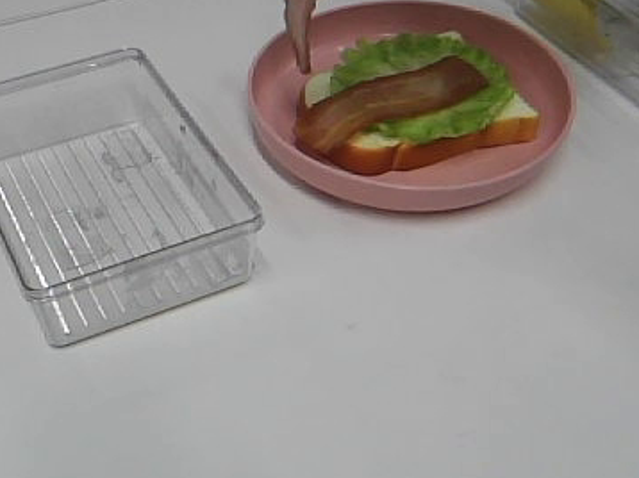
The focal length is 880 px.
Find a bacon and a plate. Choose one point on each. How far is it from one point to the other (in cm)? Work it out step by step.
Bacon: at (416, 91), depth ≈ 55.4 cm
Plate: at (472, 179), depth ≈ 54.7 cm
Offset across the image ≈ 6.5 cm
Depth offset = 55.4 - 54.7 = 0.7 cm
Straight-line distance = √(offset across the image² + depth offset²) = √(6.5² + 0.7²) = 6.5 cm
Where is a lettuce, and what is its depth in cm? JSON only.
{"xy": [372, 59], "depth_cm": 60.0}
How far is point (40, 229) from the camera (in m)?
0.538
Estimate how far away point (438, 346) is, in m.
0.469
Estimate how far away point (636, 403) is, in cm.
44.1
